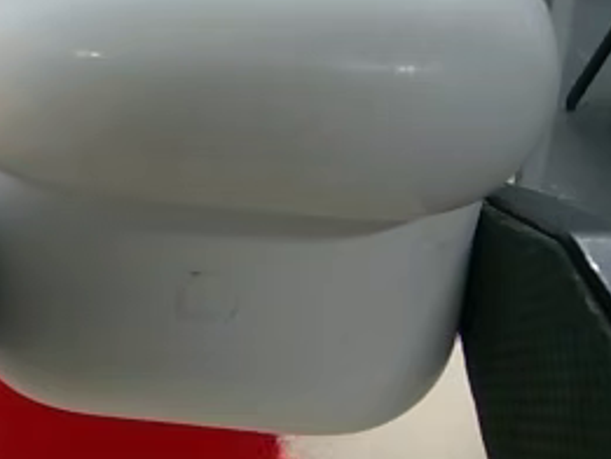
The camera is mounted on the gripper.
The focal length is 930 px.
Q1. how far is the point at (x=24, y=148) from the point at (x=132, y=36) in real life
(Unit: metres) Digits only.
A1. 0.013

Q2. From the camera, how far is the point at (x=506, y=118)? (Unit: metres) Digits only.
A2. 0.080

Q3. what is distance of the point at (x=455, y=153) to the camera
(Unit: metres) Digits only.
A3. 0.079

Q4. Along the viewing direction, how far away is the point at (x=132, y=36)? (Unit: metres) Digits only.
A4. 0.073

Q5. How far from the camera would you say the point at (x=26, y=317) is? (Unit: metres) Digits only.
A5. 0.089

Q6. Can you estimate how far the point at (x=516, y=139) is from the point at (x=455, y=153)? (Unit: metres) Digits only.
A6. 0.006

